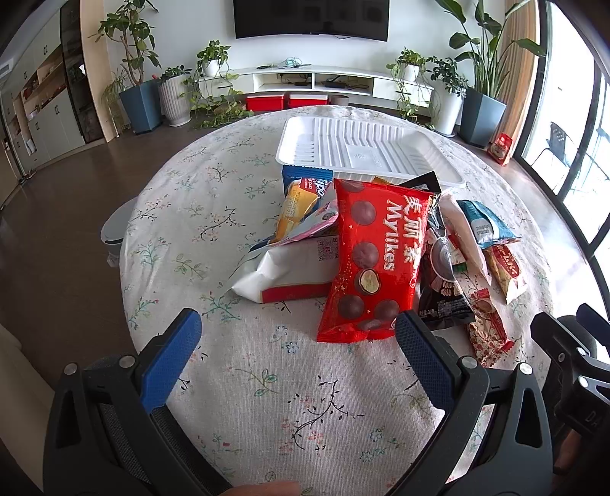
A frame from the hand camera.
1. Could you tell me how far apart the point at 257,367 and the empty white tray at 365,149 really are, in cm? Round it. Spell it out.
Forty-five centimetres.
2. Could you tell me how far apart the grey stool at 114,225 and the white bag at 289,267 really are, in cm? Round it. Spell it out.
Seventy centimetres.
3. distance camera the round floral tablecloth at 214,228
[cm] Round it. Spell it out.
Twenty-nine centimetres.
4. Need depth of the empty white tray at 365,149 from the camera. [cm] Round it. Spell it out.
Forty-five centimetres.
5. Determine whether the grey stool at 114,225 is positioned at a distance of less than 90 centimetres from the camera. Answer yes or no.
Yes.
